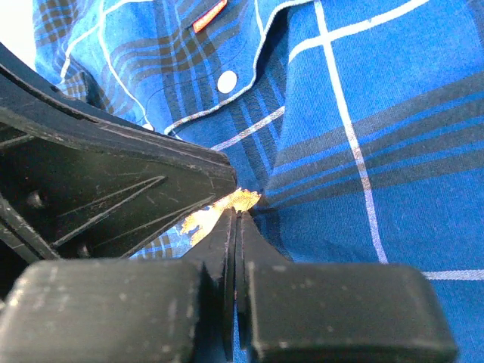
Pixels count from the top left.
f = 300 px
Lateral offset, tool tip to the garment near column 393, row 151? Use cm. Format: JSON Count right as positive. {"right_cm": 6.0}
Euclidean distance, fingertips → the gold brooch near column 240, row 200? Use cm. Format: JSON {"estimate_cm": 1.0}
